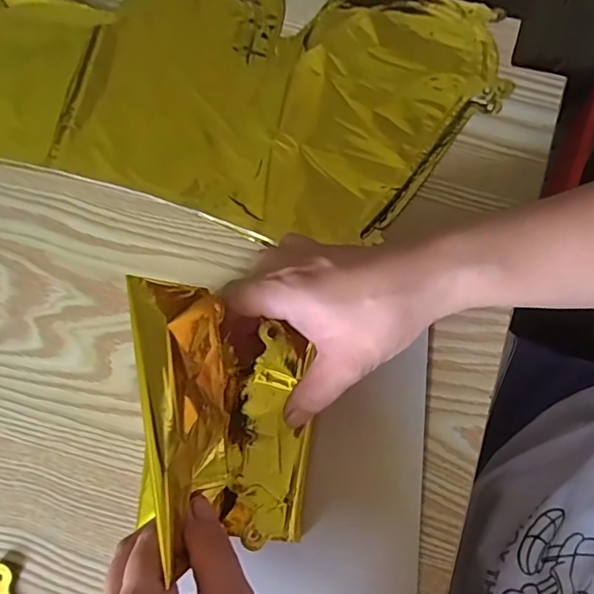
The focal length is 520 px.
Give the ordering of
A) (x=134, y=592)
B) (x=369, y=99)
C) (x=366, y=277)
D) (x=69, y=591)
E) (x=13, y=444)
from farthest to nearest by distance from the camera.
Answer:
(x=369, y=99) > (x=13, y=444) > (x=69, y=591) > (x=366, y=277) > (x=134, y=592)

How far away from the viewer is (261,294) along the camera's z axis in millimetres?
283

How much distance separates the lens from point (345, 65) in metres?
0.42

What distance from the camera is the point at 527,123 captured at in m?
0.39

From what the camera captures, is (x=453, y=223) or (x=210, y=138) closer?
(x=453, y=223)

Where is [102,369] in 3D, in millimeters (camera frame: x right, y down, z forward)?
(-128, 52, 363)

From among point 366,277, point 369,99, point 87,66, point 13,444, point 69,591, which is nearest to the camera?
point 366,277

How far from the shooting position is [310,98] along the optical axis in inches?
16.24

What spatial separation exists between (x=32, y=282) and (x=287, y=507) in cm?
24.3

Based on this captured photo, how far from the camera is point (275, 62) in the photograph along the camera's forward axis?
437 millimetres

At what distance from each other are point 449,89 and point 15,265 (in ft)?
1.10

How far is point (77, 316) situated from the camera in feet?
1.26

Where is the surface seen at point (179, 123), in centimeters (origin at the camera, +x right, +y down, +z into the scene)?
(-8.2, -12.1, 42.4)

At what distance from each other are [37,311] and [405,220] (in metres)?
0.26

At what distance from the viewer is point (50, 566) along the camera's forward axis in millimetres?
319

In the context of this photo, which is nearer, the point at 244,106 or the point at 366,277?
the point at 366,277

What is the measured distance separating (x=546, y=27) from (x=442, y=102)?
1.984 feet

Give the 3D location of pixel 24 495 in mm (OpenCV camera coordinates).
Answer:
(-173, 130, 338)

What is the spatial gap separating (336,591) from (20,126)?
403 millimetres

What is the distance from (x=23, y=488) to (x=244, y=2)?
15.46 inches

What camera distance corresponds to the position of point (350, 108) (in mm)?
407

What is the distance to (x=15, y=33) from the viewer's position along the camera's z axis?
1.543ft

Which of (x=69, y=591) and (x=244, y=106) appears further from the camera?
(x=244, y=106)
